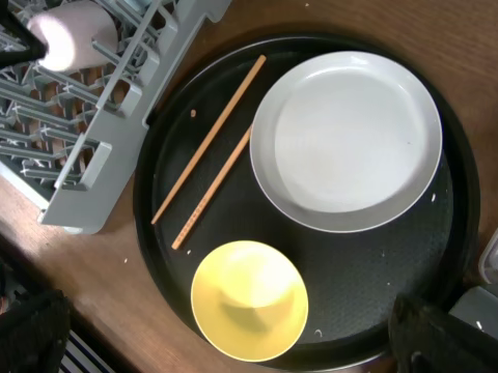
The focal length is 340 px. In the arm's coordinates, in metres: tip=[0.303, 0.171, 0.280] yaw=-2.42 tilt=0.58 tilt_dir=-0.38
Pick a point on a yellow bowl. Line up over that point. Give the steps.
Yellow bowl: pixel (249, 299)
Where the gripper would land: (303, 238)
Error right in the image ≈ -0.060 m
Error up in the image ≈ -0.071 m
Image right, in the arm's axes = (cos(yaw), sin(yaw)) = (cos(-2.42), sin(-2.42)) = (-0.751, -0.661)
Image up, in the arm's axes = (-sin(yaw), cos(yaw)) = (0.661, -0.751)
Move = error right × image right + error up × image up = -0.060 × (-0.751, -0.661) + (-0.071) × (0.661, -0.751) = (-0.002, 0.093) m
Goal = tip + move = (0.303, 0.171) + (-0.002, 0.093) = (0.301, 0.264) m
Length of the move = √((-0.002)² + 0.093²) = 0.093 m
Already lined up (within 0.02 m)? 0.093 ≥ 0.02, so no
